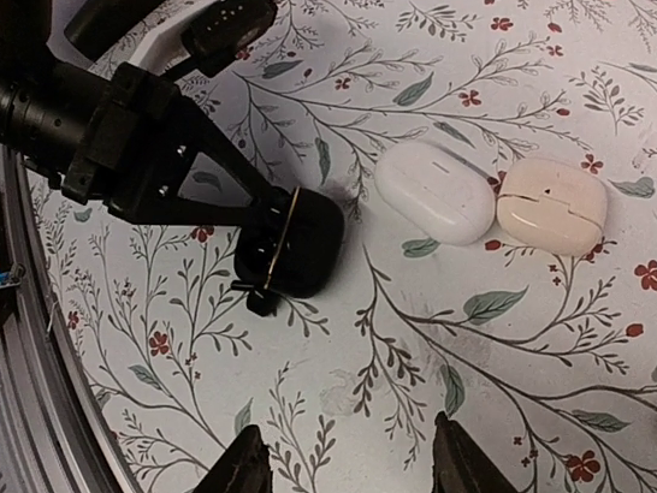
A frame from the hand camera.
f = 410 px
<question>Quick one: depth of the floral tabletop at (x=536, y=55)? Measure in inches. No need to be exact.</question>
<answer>The camera sees the floral tabletop at (x=536, y=55) at a depth of 9 inches.</answer>
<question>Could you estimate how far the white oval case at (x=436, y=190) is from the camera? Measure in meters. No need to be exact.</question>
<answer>From the viewpoint of this photo, the white oval case at (x=436, y=190) is 0.18 meters away.</answer>
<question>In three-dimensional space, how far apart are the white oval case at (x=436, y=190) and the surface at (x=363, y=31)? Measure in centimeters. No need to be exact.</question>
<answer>The actual distance between the white oval case at (x=436, y=190) and the surface at (x=363, y=31) is close to 17 centimeters.</answer>
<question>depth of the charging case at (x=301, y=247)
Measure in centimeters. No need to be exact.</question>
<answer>The estimated depth of the charging case at (x=301, y=247) from the camera is 19 centimeters.</answer>
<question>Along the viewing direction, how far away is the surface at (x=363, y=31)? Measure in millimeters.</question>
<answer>The camera is separated from the surface at (x=363, y=31) by 280 millimeters.</answer>
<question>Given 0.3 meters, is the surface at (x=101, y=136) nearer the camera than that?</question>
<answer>Yes</answer>
